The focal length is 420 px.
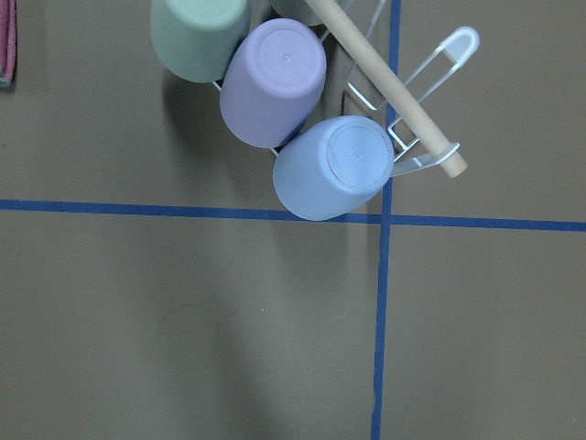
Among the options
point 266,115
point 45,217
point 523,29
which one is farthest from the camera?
point 523,29

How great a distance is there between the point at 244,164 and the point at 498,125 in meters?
0.268

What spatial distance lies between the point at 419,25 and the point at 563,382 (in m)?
0.414

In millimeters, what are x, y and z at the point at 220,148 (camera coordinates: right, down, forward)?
(-73, -69, 421)

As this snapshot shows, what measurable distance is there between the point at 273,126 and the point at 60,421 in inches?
14.26

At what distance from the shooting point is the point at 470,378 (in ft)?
1.482

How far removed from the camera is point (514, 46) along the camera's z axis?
44.0 cm

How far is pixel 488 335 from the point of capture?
45.1 cm

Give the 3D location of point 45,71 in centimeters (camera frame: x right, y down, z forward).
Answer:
(-23.8, -14.2, 40.4)

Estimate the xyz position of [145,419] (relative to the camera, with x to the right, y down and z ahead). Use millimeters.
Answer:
(-150, 203, 427)

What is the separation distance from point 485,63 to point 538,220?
175 mm

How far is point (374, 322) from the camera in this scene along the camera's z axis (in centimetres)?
44.1

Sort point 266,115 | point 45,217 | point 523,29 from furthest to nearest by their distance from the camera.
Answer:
1. point 523,29
2. point 45,217
3. point 266,115

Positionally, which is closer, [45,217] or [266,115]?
[266,115]

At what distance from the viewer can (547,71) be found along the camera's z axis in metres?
0.443

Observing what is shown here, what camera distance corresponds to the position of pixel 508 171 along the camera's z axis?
44.5 centimetres

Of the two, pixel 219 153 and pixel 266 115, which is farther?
pixel 219 153

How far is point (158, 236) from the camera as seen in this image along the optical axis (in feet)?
1.378

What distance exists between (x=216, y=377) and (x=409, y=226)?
9.91 inches

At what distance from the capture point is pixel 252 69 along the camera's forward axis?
28.3 centimetres

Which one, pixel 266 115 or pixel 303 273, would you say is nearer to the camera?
pixel 266 115

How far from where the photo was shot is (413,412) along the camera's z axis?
17.67 inches

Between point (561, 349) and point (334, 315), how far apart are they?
25.4cm
